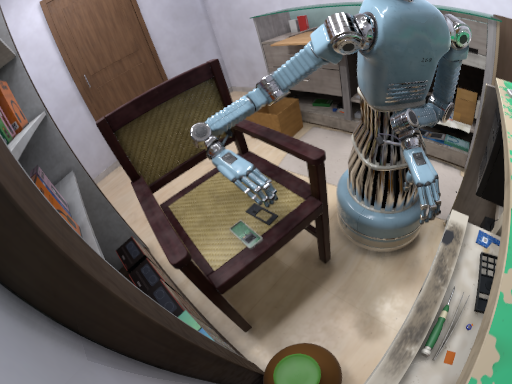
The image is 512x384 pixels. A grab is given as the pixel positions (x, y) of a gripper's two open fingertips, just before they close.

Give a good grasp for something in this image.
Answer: [[236, 241], [254, 227]]

